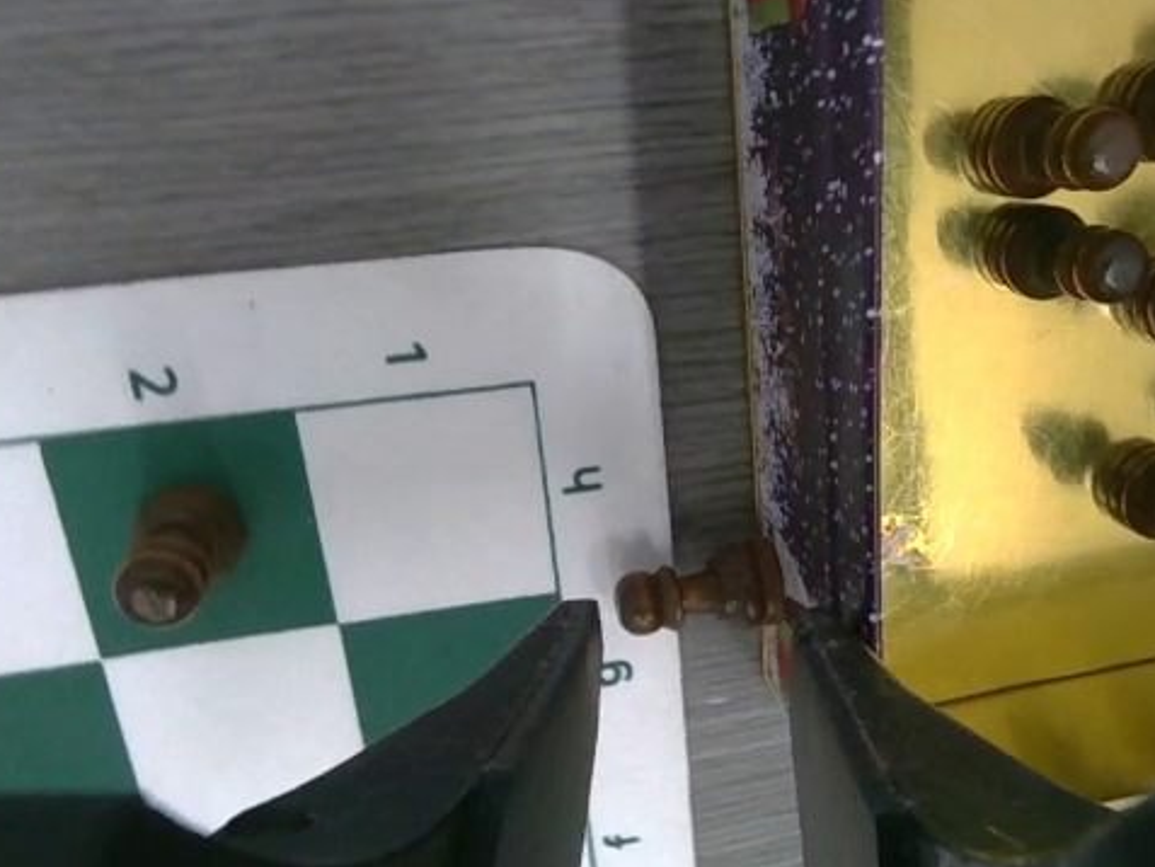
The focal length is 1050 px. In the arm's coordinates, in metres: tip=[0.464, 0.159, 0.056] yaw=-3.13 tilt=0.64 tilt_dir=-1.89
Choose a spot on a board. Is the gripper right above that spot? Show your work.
Board: at (403, 400)
Where the gripper would land: (650, 560)
Offset right in the picture ≈ -0.039 m
Offset up in the picture ≈ 0.028 m
Picture right, in the arm's axes = (cos(yaw), sin(yaw)) = (cos(-3.13), sin(-3.13)) = (-1.000, -0.012)
Picture up, in the arm's axes = (-sin(yaw), cos(yaw)) = (0.012, -1.000)
Move = offset right × picture right + offset up × picture up = -0.039 × (-1.000, -0.012) + 0.028 × (0.012, -1.000) = (0.039, -0.028) m
Target = tip + move = (0.464, 0.159) + (0.039, -0.028) = (0.503, 0.131) m
Distance to move = √(0.039² + (-0.028)²) = 0.048 m
Lined up (within 0.02 m)? 0.048 ≥ 0.02, so no
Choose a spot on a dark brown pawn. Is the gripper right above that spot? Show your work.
Dark brown pawn: at (1044, 146)
Where the gripper would land: (650, 560)
Offset right in the picture ≈ 0.057 m
Offset up in the picture ≈ 0.066 m
Picture right, in the arm's axes = (cos(yaw), sin(yaw)) = (cos(-3.13), sin(-3.13)) = (-1.000, -0.012)
Picture up, in the arm's axes = (-sin(yaw), cos(yaw)) = (0.012, -1.000)
Move = offset right × picture right + offset up × picture up = 0.057 × (-1.000, -0.012) + 0.066 × (0.012, -1.000) = (-0.056, -0.067) m
Target = tip + move = (0.464, 0.159) + (-0.056, -0.067) = (0.408, 0.092) m
Distance to move = √((-0.056)² + (-0.067)²) = 0.087 m
Lined up (within 0.02 m)? 0.087 ≥ 0.02, so no
